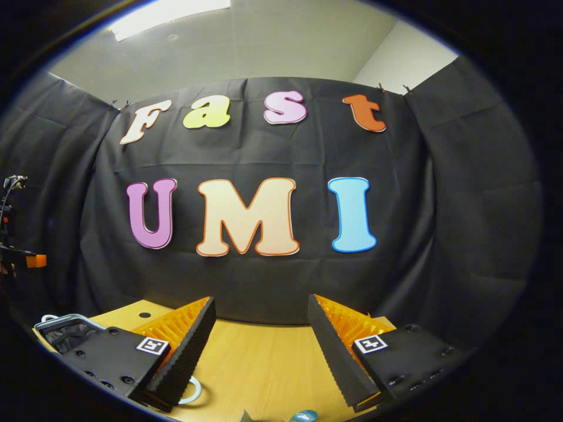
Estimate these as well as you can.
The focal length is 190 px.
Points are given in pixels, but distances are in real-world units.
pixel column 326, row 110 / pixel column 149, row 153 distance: 83.1 centimetres
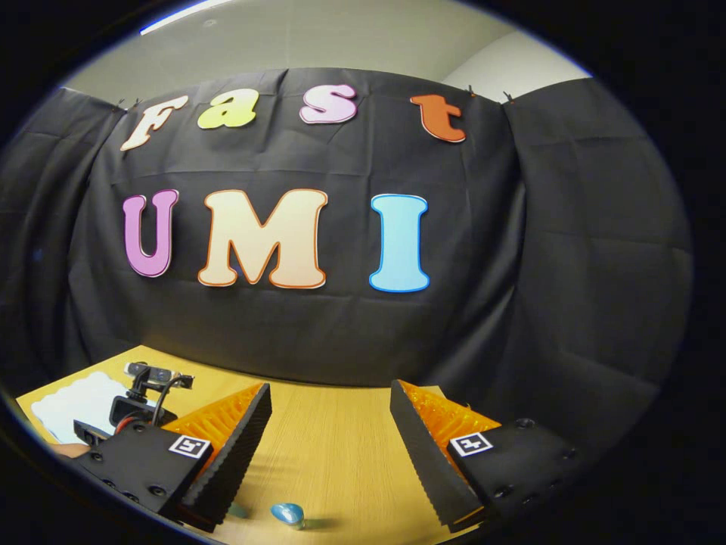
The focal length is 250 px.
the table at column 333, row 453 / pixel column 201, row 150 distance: 101.9 centimetres
